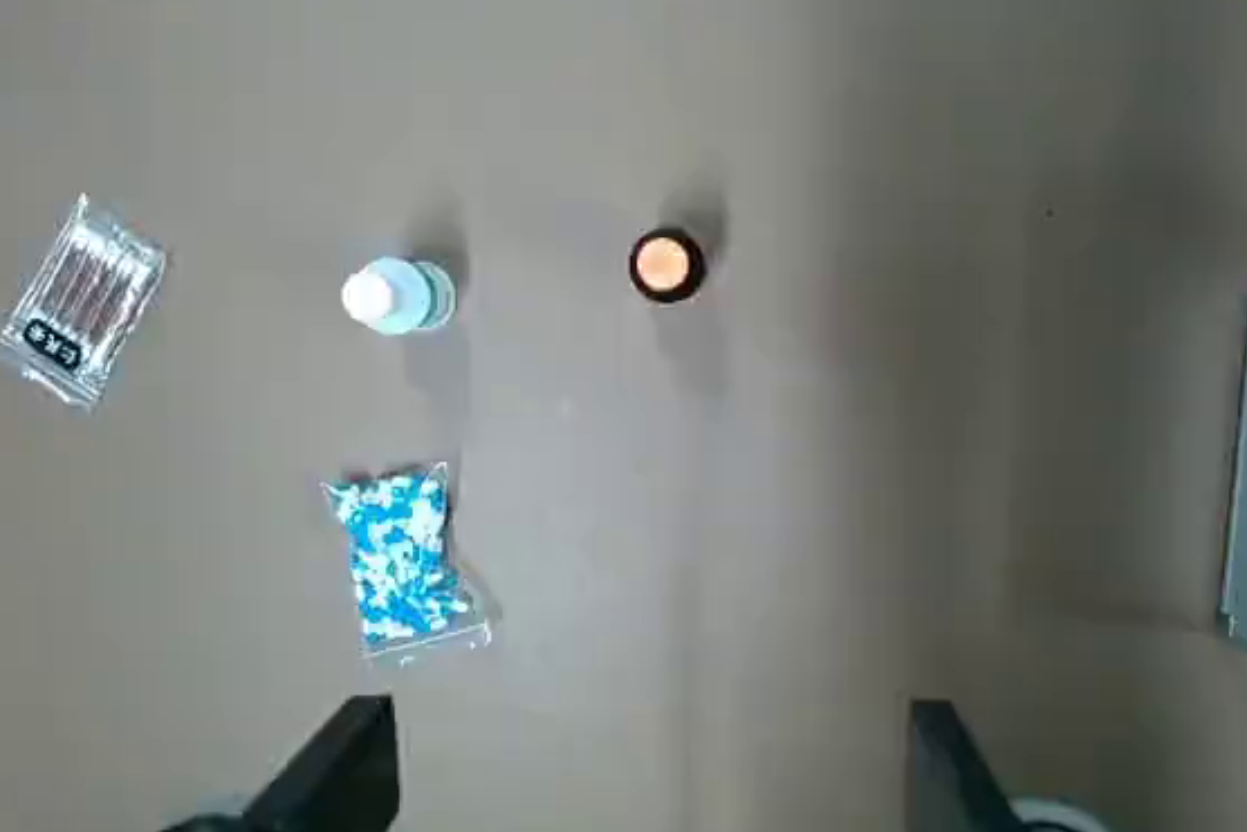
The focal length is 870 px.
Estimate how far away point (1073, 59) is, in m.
0.559
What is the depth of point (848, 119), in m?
0.566
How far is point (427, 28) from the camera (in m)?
0.560
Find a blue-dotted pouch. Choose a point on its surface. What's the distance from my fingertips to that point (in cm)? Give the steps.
Where the fingertips would meet: at (657, 711), depth ≈ 15.6 cm
Blue-dotted pouch: at (413, 597), depth ≈ 61.0 cm
Forward = object depth - fingertip depth = 61.0 - 15.6 = 45.4 cm
Right of the fingertips ≈ -19.5 cm
Down from the fingertips ≈ 6.7 cm
Total distance = sqrt(forward^2 + right^2 + down^2) = sqrt(45.4^2 + (-19.5)^2 + 6.7^2) = 49.9 cm
